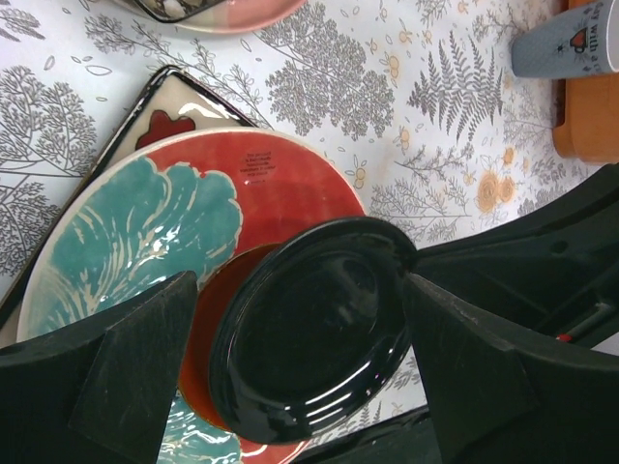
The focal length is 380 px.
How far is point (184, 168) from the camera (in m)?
0.19
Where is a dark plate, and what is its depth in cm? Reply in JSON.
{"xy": [310, 342], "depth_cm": 23.6}
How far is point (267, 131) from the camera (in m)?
0.21
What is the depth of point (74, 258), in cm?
16.7
